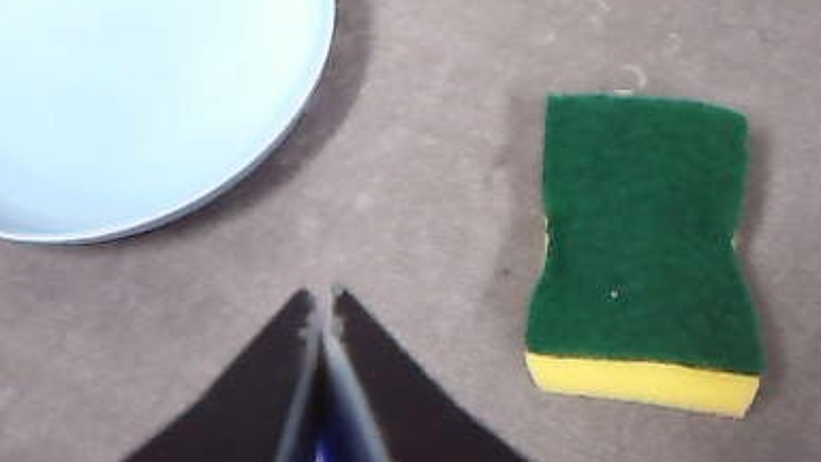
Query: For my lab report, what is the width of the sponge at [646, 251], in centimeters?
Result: About 6.2 cm, judging by the image.
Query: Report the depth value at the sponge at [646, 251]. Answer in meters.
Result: The sponge at [646, 251] sits about 0.310 m away.
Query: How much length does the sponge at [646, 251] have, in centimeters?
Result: My estimate is 10.3 cm.
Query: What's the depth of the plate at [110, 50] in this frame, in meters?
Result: It's about 0.435 m away.
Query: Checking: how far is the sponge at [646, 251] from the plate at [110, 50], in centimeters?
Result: Straight line: 24.7 cm.
